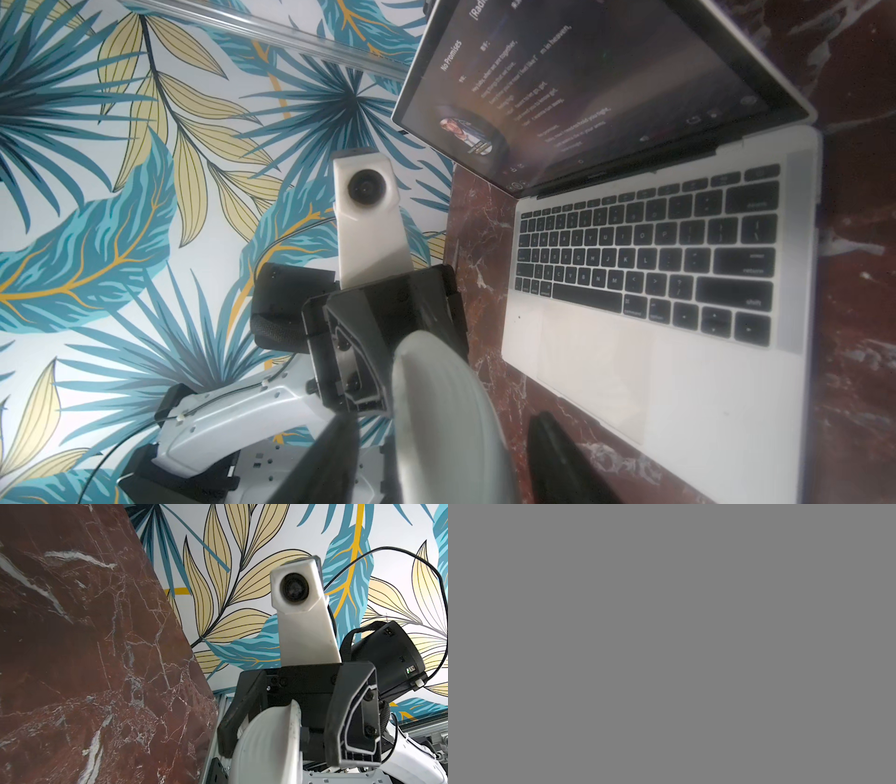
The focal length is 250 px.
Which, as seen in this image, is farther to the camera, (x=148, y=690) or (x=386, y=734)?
(x=148, y=690)

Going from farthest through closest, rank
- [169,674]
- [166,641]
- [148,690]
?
[166,641], [169,674], [148,690]

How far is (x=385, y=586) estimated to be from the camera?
551 millimetres

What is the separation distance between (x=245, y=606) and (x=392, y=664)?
434mm

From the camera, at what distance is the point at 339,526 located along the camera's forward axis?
1.740 feet

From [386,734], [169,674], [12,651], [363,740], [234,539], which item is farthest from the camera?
[234,539]

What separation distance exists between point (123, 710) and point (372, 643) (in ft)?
1.021

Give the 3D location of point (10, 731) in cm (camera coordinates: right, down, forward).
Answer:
(-16.9, 6.7, 22.4)

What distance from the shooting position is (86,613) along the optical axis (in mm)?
346

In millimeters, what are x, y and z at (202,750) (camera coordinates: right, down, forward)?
(-39, 201, 500)

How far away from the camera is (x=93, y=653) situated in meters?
0.332

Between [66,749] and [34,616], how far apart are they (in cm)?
12.8

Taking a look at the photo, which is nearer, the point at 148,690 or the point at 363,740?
the point at 363,740

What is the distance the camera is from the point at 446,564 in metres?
0.511

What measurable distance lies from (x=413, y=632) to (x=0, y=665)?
74.7 cm

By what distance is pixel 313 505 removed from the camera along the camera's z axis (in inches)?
20.75

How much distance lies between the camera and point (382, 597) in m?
0.560

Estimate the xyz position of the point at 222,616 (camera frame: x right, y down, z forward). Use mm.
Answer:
(3, -63, 642)

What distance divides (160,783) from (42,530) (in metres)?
0.328

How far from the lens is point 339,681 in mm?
145

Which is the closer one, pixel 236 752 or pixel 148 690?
pixel 236 752

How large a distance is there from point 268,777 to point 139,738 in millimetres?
309

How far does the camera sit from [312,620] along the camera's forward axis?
184 mm
